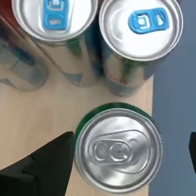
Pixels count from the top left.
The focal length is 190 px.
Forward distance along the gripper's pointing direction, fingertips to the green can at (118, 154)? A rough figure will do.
9mm.
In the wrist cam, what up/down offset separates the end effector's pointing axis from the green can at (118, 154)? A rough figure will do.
Down: 15mm.
